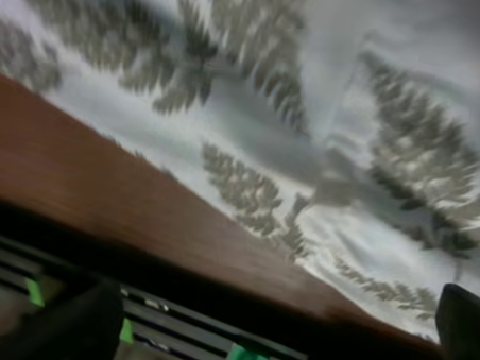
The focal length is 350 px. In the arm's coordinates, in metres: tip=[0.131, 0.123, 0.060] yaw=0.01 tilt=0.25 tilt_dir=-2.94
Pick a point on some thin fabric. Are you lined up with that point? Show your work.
Thin fabric: at (390, 125)
Where the gripper would land: (309, 216)
Gap right in the image ~ 0.026 m
Gap up in the image ~ 0.036 m
Image right, in the arm's axes = (cos(yaw), sin(yaw)) = (cos(0.01), sin(0.01)) = (1.000, 0.010)
Image up, in the arm's axes = (-sin(yaw), cos(yaw)) = (-0.010, 1.000)
Move = gap right * image right + gap up * image up = 0.026 * (1.000, 0.010) + 0.036 * (-0.010, 1.000) = (0.026, 0.036) m
New position = tip + move = (0.131, 0.123) + (0.026, 0.036) = (0.157, 0.159) m
Distance to move = sqrt(0.026**2 + 0.036**2) = 0.044 m
Lined up (within 0.02 m)? 0.044 >= 0.02, so no
